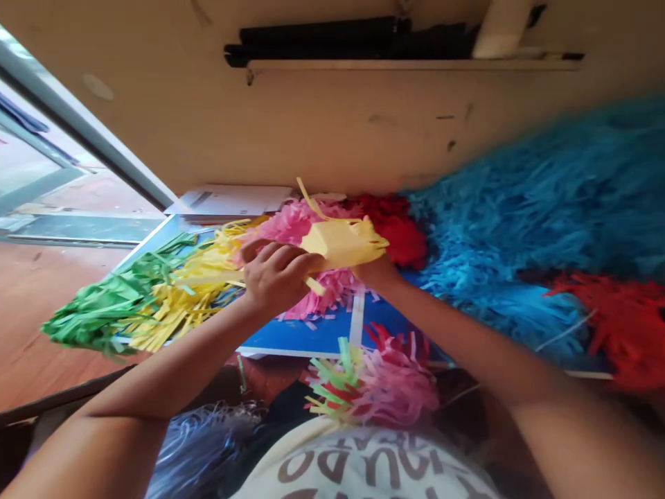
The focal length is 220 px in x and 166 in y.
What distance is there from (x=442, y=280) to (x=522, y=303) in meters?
0.153

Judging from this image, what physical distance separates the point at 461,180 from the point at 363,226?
0.361 m

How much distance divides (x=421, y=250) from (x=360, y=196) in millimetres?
332

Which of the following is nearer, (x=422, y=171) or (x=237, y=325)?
(x=237, y=325)

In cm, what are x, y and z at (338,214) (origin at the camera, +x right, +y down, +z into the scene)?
(1.7, -11.3, 53.6)

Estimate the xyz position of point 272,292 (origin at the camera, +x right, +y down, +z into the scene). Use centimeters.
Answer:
(-6.4, 6.1, 24.4)

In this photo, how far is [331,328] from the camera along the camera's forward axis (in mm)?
426

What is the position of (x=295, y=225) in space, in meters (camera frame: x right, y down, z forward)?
(-0.092, -0.080, 0.563)

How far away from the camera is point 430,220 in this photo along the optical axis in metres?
0.557

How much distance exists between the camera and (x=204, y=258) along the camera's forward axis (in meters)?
0.550

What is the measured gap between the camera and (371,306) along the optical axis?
451mm

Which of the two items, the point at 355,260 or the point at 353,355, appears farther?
the point at 353,355

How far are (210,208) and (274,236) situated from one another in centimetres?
26.1

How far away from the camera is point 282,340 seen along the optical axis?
1.394 feet

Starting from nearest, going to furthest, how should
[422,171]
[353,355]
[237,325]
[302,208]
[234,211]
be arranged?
[237,325], [353,355], [302,208], [422,171], [234,211]

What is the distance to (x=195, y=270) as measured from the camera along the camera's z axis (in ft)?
1.752

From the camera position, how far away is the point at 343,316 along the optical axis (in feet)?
1.449

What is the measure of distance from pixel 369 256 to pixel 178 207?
0.681m

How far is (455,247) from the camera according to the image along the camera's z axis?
0.482m

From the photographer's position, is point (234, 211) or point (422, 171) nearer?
point (422, 171)

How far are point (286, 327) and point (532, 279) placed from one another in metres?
0.527

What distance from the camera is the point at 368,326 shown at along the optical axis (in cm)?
42.2

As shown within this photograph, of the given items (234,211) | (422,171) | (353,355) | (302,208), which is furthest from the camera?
(234,211)
